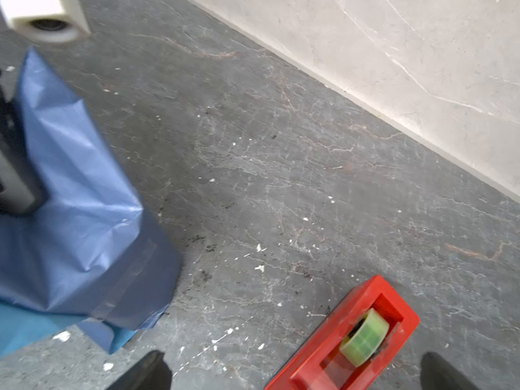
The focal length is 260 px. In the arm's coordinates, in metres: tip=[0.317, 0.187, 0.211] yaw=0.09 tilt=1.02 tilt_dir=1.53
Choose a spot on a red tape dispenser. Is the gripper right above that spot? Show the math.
Red tape dispenser: pixel (341, 359)
Spot straight below the gripper: (256, 375)
Gap right in the image ≈ 0.070 m
Gap up in the image ≈ 0.012 m
Image right, in the arm's axes = (cos(yaw), sin(yaw)) = (cos(0.09), sin(0.09)) = (0.996, 0.090)
Image up, in the arm's axes = (-sin(yaw), cos(yaw)) = (-0.090, 0.996)
Move = gap right · image right + gap up · image up = 0.070 · (0.996, 0.090) + 0.012 · (-0.090, 0.996) = (0.069, 0.018) m
New position = tip + move = (0.317, 0.187) + (0.069, 0.018) = (0.386, 0.205) m
Length of the move = √(0.069² + 0.018²) = 0.071 m
Lined up (within 0.02 m)? 0.071 ≥ 0.02, so no
